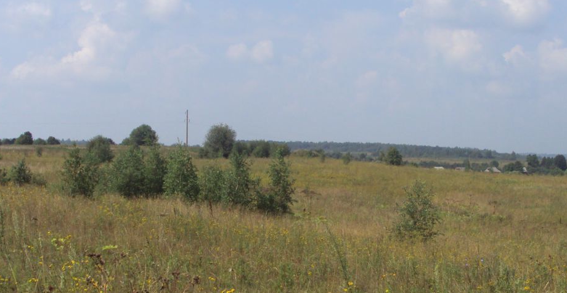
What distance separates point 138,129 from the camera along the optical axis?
58241 millimetres

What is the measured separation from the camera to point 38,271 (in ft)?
14.5

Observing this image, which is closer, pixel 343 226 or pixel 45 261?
pixel 45 261

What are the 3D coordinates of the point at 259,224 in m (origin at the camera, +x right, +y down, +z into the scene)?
(-0.51, 1.66, 9.39)

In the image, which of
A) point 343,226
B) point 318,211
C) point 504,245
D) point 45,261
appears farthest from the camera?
point 318,211

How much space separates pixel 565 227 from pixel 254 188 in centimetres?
1556

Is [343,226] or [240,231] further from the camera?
[343,226]

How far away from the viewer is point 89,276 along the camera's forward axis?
4.03 meters

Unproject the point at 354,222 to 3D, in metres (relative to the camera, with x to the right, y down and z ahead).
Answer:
(2.41, 2.58, 14.73)

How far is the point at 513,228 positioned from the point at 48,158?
35.5 m

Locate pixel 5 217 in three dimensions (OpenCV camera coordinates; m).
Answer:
(-4.08, 1.06, 6.80)

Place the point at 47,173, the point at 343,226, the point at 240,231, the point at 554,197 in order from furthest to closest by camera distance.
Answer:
the point at 554,197, the point at 47,173, the point at 343,226, the point at 240,231

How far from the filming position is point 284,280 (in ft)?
16.9

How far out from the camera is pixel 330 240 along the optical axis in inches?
290

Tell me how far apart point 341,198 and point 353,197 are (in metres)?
1.48

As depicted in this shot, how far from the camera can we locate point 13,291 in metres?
4.06

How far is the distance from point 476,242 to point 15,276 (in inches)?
380

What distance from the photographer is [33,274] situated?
444 centimetres

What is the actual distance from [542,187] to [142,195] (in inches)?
1361

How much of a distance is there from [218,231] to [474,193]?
29138 mm

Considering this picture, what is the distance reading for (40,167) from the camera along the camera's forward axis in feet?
91.0

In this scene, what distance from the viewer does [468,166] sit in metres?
70.9

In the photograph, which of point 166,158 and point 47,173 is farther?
point 47,173
